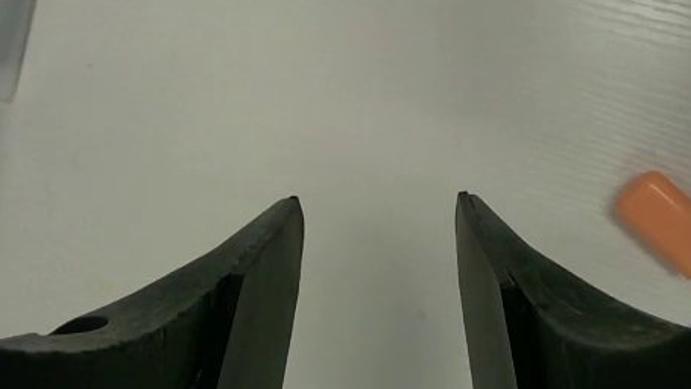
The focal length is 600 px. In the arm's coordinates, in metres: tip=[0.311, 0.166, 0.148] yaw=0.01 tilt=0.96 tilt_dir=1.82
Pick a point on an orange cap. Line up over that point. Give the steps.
Orange cap: pixel (672, 224)
Spot straight below the gripper: (475, 186)
Gap right in the picture ~ 0.079 m
Gap up in the picture ~ -0.014 m
Picture right, in the arm's axes = (cos(yaw), sin(yaw)) = (cos(0.01), sin(0.01)) = (1.000, 0.010)
Picture up, in the arm's axes = (-sin(yaw), cos(yaw)) = (-0.010, 1.000)
Move = gap right * picture right + gap up * picture up = 0.079 * (1.000, 0.010) + (-0.014) * (-0.010, 1.000) = (0.079, -0.013) m
Goal = tip + move = (0.311, 0.166) + (0.079, -0.013) = (0.390, 0.153) m
Distance to move = sqrt(0.079**2 + (-0.013)**2) = 0.080 m
Lined up before moving (within 0.02 m)? 0.080 >= 0.02, so no
